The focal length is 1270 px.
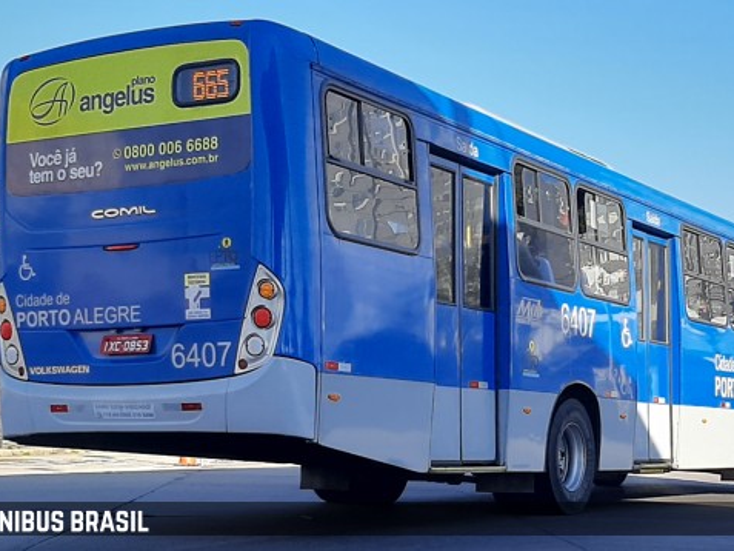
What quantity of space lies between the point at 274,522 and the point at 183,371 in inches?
122

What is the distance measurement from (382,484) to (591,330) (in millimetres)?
2699

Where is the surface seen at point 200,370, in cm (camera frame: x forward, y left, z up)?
(874, 114, -65)

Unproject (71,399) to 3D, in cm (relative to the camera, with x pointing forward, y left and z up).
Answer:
(922, 213, -89)

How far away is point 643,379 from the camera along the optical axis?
13.7 m

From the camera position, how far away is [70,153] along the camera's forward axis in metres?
9.52

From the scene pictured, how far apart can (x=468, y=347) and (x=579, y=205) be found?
2711mm

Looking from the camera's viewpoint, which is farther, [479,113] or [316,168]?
[479,113]

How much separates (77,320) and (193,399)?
3.97ft

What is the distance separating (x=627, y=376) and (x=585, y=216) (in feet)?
6.02

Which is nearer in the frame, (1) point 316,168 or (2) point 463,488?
(1) point 316,168

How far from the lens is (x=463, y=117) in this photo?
1094 centimetres

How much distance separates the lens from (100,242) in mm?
9293

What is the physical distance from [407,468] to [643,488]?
32.6 ft

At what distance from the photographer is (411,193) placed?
9.92 meters

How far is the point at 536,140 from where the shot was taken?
40.0ft

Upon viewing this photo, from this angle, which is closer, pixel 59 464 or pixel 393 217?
pixel 393 217

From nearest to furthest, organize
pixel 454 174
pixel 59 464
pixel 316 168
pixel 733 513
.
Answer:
pixel 316 168 < pixel 454 174 < pixel 733 513 < pixel 59 464

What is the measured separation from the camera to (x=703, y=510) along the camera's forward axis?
13973mm

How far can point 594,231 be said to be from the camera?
1279 centimetres

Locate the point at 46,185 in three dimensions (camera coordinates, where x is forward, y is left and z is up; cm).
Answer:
(963, 240, 68)

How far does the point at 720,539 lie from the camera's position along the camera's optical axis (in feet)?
34.5

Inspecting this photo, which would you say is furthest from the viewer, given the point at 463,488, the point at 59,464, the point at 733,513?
the point at 59,464
